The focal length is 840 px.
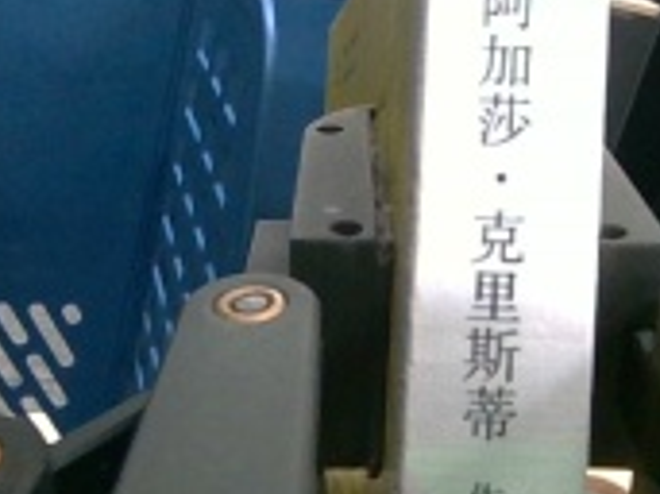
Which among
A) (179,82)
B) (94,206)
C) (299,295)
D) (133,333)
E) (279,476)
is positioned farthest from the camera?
(133,333)

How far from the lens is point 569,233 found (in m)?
0.075

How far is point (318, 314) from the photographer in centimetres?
7.7

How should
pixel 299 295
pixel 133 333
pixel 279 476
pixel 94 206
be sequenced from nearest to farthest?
pixel 279 476, pixel 299 295, pixel 94 206, pixel 133 333

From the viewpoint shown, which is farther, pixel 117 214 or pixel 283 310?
pixel 117 214

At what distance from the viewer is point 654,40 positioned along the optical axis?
5.278ft

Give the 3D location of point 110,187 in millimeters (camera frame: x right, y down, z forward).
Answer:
(-70, -20, 275)

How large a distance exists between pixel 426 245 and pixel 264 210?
0.226 metres

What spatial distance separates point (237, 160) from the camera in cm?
19.5

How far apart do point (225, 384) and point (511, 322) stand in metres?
0.026

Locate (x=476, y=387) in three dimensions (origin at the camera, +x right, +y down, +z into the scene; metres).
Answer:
(0.013, 0.013, 0.077)

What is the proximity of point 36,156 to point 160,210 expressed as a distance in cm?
4.0

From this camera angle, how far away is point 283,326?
0.074 metres

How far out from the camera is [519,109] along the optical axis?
2.94 inches

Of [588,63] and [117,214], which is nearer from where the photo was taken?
[588,63]

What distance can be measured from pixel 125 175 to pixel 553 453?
21.9cm

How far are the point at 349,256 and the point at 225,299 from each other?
0.013 m

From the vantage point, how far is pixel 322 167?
0.100 metres

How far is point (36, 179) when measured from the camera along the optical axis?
0.874 feet

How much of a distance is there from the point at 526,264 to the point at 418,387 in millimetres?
15

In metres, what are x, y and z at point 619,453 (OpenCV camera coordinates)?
(0.030, 0.021, 0.085)

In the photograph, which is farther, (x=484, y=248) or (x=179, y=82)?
(x=179, y=82)

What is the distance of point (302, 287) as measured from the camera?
3.18 inches
